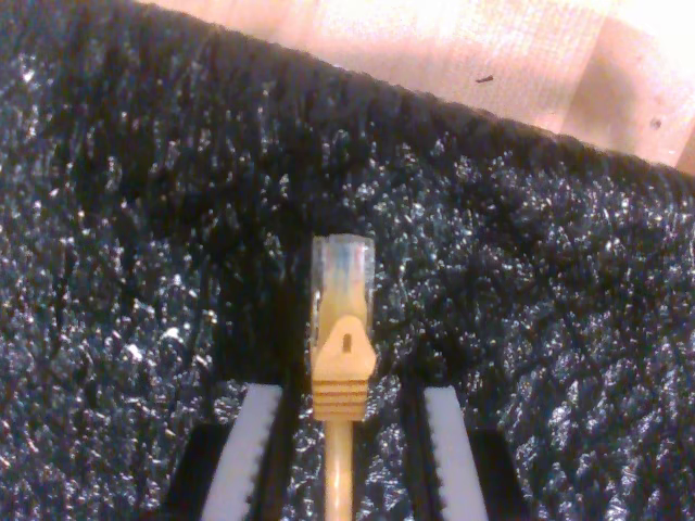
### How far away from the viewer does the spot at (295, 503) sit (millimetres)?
I'd say 158 millimetres.

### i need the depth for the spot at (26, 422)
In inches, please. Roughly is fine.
6 inches or so.

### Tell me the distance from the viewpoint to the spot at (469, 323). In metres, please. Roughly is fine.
The spot at (469, 323) sits about 0.14 metres away.

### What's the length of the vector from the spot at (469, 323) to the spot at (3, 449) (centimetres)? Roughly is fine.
The distance is about 10 centimetres.

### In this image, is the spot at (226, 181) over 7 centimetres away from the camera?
Yes.

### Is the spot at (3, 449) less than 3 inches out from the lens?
No.

